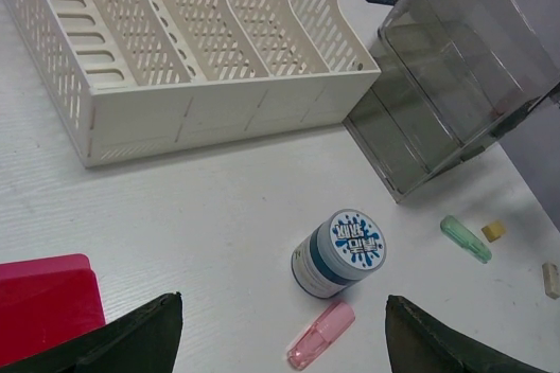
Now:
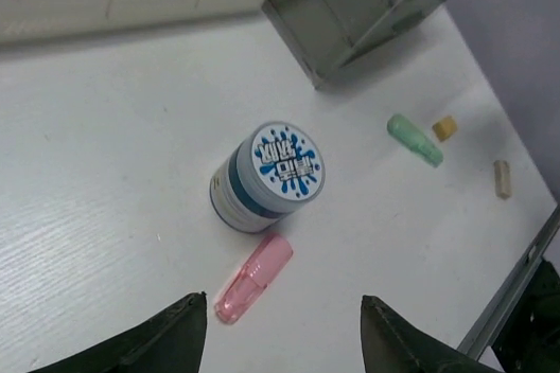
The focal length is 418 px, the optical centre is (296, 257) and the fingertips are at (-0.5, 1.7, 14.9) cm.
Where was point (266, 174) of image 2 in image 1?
[340, 247]
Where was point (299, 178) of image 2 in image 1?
[365, 253]
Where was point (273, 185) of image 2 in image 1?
[344, 256]
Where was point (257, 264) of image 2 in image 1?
[325, 323]
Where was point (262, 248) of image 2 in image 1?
[330, 311]
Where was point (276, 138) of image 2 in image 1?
[349, 221]
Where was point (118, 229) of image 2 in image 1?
[220, 281]
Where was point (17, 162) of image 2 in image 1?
[158, 225]
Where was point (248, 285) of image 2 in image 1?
[317, 339]
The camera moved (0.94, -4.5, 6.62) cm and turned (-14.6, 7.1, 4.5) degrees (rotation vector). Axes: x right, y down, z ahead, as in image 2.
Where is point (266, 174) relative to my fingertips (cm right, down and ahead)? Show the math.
Same point in image 1: (340, 247)
Lens distortion: small
With the camera's turn undone = (340, 247) rotated by (14.6, -7.1, -4.5) degrees = (283, 136)
Shift in y = 136 - 174 = -38 px
Pixels from centre = 136 - 257 = -121 px
Depth = (focal length · move down - pixels from centre · move ahead) / shift = (418 · (-4.5) - (-121) · 6.62) / (-38) = (-1881 - (-801.02)) / (-38) = -1079.98 / (-38) = 28.4 cm
Right of the camera = (x - centre x) · depth / focal length = (266 - 296) · 28.4 / 418 = -2.0 cm
Down from the camera = (y - centre y) · depth / focal length = (174 - 257) · 28.4 / 418 = -5.6 cm
From the fingertips = (right, down, depth) - fingertips = (-2.0, -5.6, 28.4) - (-0.5, 1.7, 14.9) = (-1.5, -7.3, 13.5) cm
Between the fingers? no
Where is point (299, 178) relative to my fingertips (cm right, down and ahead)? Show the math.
Same point in image 1: (365, 253)
Lens distortion: small
With the camera's turn undone = (365, 253) rotated by (14.6, -7.1, -4.5) degrees = (309, 141)
Shift in y = 141 - 178 = -37 px
Pixels from centre = 141 - 257 = -116 px
Depth = (focal length · move down - pixels from centre · move ahead) / shift = (418 · (-4.5) - (-116) · 6.62) / (-37) = (-1881 - (-767.92)) / (-37) = -1113.08 / (-37) = 30.1 cm
Right of the camera = (x - centre x) · depth / focal length = (299 - 296) · 30.1 / 418 = 0.2 cm
Down from the camera = (y - centre y) · depth / focal length = (178 - 257) · 30.1 / 418 = -5.7 cm
From the fingertips = (right, down, depth) - fingertips = (0.2, -5.7, 30.1) - (-0.5, 1.7, 14.9) = (0.7, -7.4, 15.2) cm
Between the fingers? no
